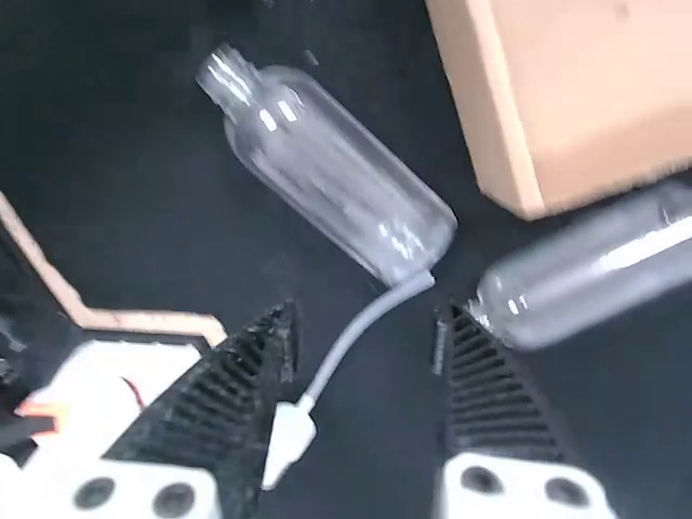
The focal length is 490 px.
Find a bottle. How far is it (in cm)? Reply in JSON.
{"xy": [289, 132], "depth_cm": 18.1}
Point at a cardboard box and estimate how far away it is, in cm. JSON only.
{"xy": [573, 89], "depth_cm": 21.3}
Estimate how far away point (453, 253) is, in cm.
23.5
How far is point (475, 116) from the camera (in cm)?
18.8
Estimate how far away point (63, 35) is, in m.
0.193
